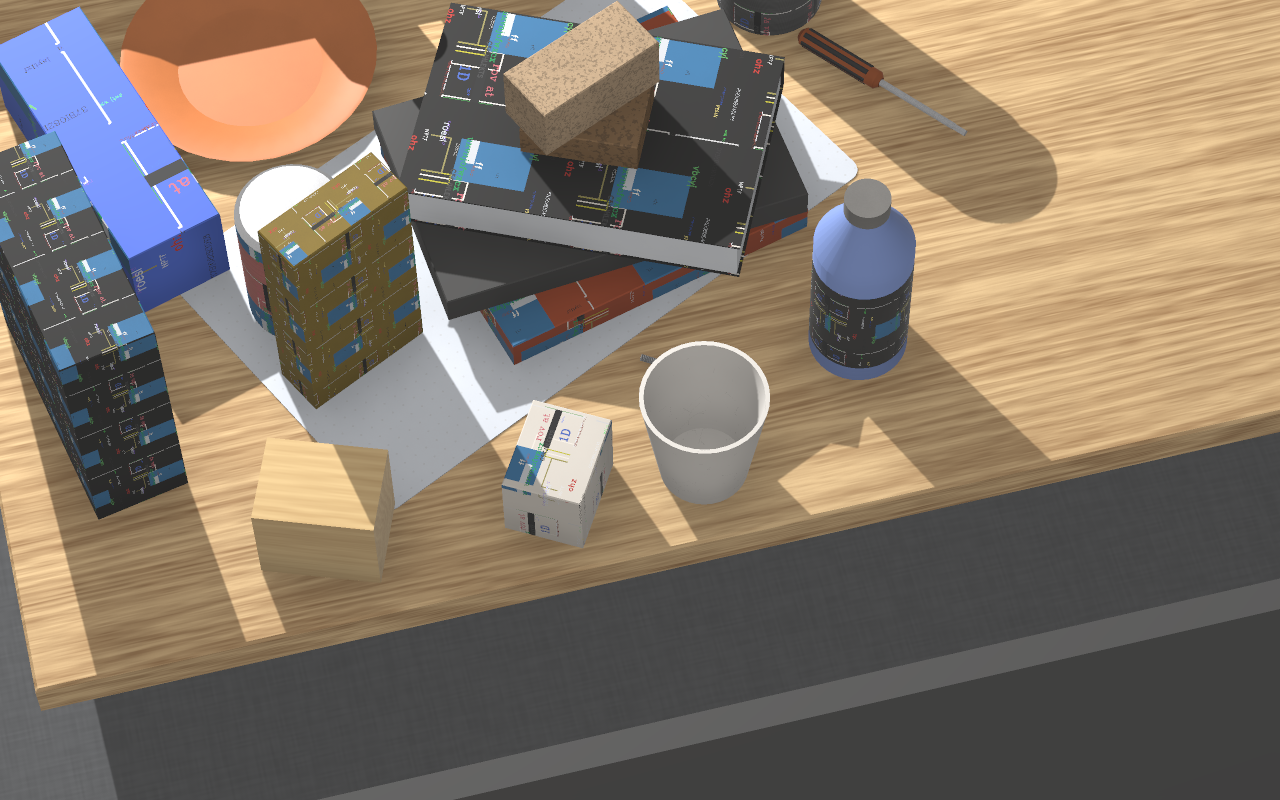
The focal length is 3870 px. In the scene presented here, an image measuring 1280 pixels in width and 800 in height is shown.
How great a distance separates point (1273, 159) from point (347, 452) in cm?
68.1

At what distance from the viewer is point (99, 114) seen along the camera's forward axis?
259.9 centimetres

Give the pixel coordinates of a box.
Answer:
(83,332)

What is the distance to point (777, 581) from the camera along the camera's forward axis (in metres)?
3.273

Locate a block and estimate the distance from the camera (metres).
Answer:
(323,510), 2.439 metres

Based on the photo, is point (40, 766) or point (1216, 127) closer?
point (1216, 127)

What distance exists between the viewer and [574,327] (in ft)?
8.448

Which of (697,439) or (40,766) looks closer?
(697,439)

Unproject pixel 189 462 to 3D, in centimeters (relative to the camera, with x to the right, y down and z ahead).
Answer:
(-29.6, 4.1, 254.0)

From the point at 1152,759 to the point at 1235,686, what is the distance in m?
0.094

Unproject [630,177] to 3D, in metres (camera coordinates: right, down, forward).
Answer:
(-0.006, -0.147, 2.553)

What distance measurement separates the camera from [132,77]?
2.680 meters

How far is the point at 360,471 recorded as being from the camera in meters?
2.453

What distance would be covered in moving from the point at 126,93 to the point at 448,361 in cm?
28.6

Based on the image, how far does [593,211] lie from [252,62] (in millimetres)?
310

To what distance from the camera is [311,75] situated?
269.4cm

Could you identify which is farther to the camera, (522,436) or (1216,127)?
(1216,127)

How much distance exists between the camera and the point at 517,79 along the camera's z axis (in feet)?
8.230

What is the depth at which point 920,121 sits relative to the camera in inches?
105.28
